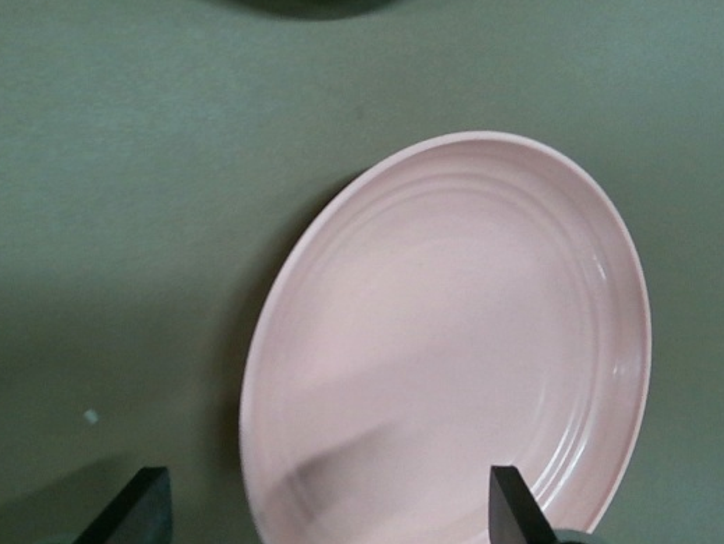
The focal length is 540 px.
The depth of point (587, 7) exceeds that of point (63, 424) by 9.2 centimetres.
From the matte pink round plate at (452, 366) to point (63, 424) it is 14.5 centimetres.
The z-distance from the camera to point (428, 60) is 21.7 centimetres.
